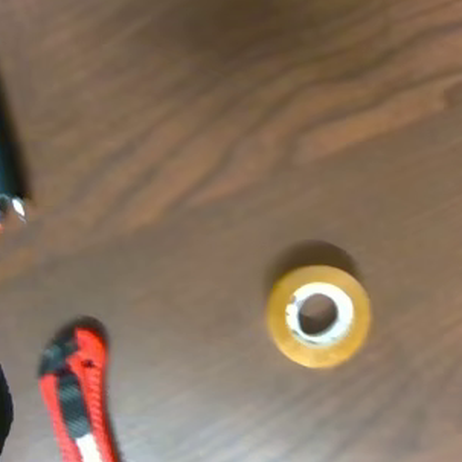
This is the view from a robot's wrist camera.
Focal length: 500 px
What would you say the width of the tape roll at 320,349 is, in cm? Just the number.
5.6
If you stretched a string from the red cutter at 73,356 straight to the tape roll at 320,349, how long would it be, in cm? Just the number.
13.3
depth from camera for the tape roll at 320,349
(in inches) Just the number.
10.5
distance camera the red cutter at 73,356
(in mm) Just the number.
266
